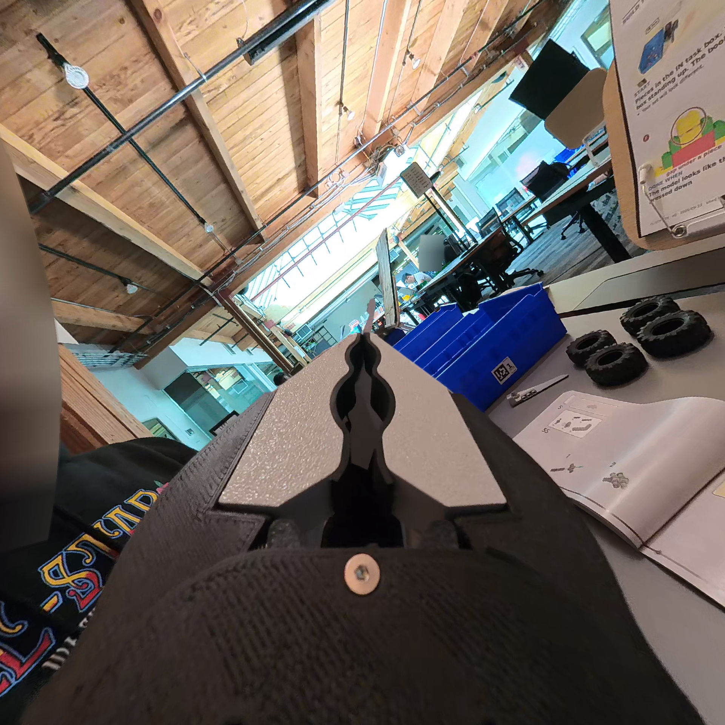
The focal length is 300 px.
Prompt: What's the z-distance of the spot at [76, 92] from the camera?
(A) 3490 millimeters (B) 5845 millimeters (C) 2084 millimeters (D) 9791 millimeters
Response: C

Prompt: Between the spot at [15, 578] and the spot at [623, 98], which is at greater depth?
(A) the spot at [15, 578] (B) the spot at [623, 98]
Response: B

Prompt: At what distance from the camera does the spot at [440, 45] appear?
(A) 2407 millimeters (B) 4454 millimeters (C) 703 millimeters (D) 1301 millimeters
Response: B

Prompt: From the spot at [15, 578], how far is the spot at [76, 92]?
(A) 3239 millimeters (B) 1615 millimeters
Response: A

Prompt: Give the depth of the spot at [633, 573] relative to the camera.
(A) 207 millimeters (B) 394 millimeters (C) 1431 millimeters (D) 751 millimeters
Response: A

